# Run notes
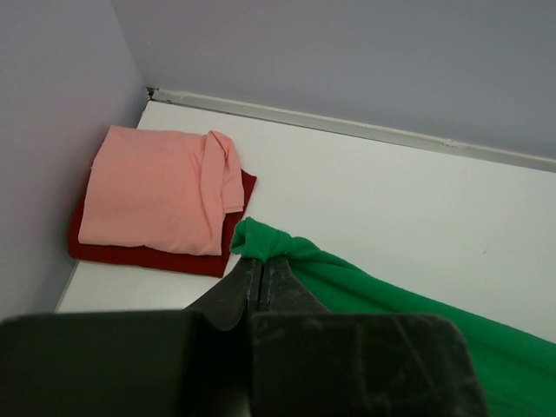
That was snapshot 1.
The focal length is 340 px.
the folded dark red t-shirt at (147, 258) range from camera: 0.503 metres
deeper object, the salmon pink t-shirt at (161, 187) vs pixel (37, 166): the salmon pink t-shirt at (161, 187)
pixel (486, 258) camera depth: 0.561 metres
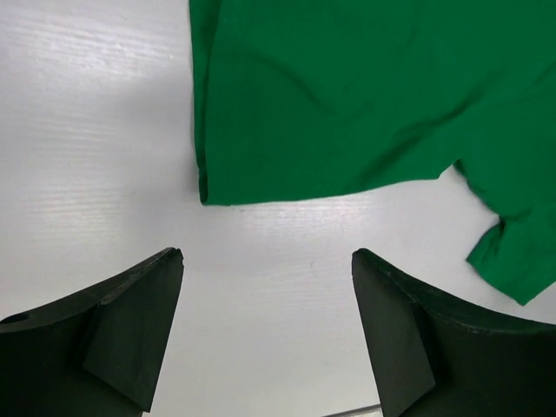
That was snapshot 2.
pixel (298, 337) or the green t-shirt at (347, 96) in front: the green t-shirt at (347, 96)
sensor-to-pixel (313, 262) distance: 0.293 metres
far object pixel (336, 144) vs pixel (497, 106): pixel (497, 106)
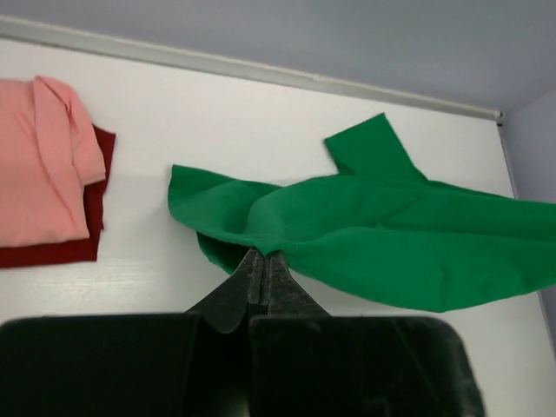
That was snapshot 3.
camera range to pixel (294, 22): 0.536 metres
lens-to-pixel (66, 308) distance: 0.421 metres
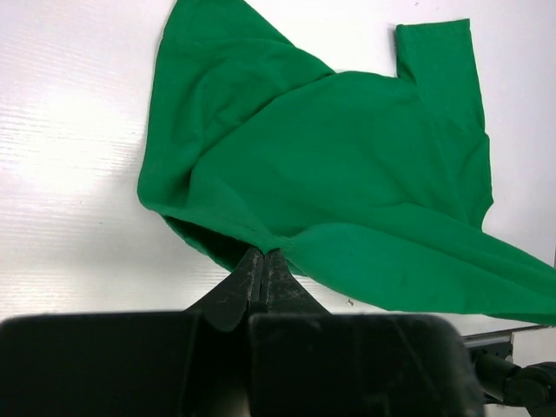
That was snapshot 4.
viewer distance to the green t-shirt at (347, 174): 0.427 metres
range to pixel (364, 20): 0.442 metres
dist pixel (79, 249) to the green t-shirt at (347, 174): 0.305 metres
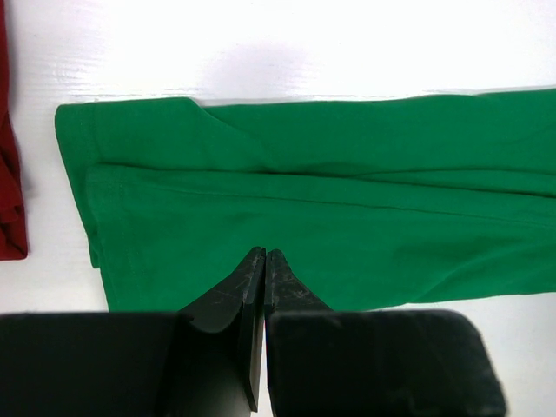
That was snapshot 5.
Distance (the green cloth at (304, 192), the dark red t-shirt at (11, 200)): 0.180 metres
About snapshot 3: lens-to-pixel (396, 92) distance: 0.738 metres
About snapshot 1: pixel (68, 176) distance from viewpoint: 0.504 metres
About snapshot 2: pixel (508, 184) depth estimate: 0.328 metres
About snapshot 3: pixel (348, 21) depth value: 0.542 metres
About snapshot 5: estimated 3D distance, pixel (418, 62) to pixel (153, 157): 0.186 metres
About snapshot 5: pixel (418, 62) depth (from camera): 0.227 metres
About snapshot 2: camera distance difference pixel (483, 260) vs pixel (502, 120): 0.053 metres
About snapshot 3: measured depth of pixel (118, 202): 0.474 metres
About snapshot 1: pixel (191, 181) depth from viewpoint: 0.534 metres
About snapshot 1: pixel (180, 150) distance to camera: 0.556 metres
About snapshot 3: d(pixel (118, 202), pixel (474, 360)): 0.686 metres
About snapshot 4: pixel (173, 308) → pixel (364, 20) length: 0.423 metres
